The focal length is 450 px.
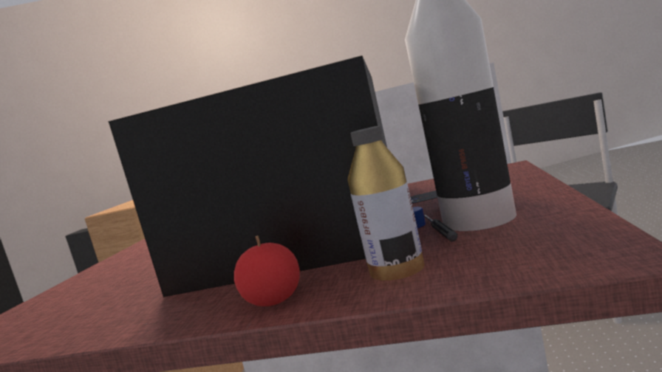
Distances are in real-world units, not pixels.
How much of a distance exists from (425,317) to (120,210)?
1.41 metres

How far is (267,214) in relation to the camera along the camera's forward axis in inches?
20.33

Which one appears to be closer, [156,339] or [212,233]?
[156,339]

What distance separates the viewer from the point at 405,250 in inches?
16.92

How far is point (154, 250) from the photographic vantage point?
541 millimetres

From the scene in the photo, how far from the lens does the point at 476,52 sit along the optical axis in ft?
1.61

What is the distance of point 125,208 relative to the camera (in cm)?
154.0

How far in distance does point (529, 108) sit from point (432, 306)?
1.95 metres

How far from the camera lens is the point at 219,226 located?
1.725 ft

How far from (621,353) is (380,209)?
157.3 cm

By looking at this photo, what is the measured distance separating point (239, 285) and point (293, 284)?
51 mm

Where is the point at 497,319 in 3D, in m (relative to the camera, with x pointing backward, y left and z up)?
(-0.354, -0.131, -0.106)

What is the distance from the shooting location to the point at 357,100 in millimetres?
482

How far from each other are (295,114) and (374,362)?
0.97m

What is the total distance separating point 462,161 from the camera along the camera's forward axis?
1.665 ft

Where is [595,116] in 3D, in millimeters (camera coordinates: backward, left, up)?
(-1924, -1130, 296)

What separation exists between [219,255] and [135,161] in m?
0.15

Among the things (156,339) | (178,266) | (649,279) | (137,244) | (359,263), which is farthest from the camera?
(137,244)

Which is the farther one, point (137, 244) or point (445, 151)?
point (137, 244)

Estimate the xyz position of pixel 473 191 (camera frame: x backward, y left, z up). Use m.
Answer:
(-0.511, -0.162, -0.006)

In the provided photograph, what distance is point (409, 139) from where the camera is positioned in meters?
1.12

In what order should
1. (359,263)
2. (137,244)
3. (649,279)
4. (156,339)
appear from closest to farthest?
(649,279)
(156,339)
(359,263)
(137,244)
